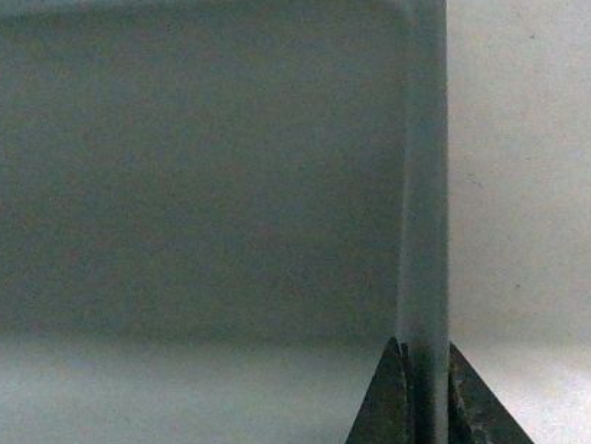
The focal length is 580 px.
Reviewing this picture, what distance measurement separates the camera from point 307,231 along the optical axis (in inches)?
4.89

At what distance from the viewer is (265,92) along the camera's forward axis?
0.154 meters

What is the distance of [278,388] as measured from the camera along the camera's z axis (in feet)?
0.351

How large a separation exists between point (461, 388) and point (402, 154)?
0.065 metres

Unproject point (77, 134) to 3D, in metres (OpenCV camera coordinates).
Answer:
(-0.059, -0.024, 0.165)

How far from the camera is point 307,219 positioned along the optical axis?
0.126 m

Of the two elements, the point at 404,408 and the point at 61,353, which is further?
the point at 61,353

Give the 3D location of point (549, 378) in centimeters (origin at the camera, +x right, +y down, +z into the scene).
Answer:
(5.0, 3.1, 10.8)

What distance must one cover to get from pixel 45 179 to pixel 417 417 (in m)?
0.116

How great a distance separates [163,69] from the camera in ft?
0.563

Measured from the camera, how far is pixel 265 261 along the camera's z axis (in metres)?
0.122

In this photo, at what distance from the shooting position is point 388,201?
12.5 centimetres

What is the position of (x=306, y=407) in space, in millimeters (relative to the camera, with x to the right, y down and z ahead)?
(2, 33, 104)

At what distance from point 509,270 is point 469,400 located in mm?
50

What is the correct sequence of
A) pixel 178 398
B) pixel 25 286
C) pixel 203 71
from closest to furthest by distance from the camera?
pixel 178 398, pixel 25 286, pixel 203 71

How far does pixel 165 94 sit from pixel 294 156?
4.9cm

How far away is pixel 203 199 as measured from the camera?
137 millimetres

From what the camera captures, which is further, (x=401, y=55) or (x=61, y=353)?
(x=401, y=55)

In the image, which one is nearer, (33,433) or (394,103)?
(33,433)

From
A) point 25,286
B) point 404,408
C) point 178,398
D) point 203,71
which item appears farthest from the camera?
point 203,71

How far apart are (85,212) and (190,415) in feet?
0.199

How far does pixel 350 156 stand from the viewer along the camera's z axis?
134 mm
